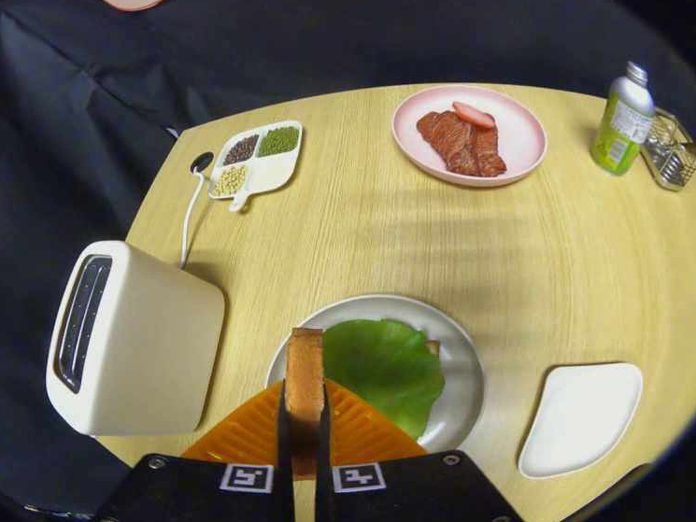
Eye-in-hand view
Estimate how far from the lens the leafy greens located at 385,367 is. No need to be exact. Depth: 244 mm.
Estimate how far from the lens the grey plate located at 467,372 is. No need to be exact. Depth: 244 mm.
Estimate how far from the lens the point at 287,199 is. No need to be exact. Depth: 418 mm.
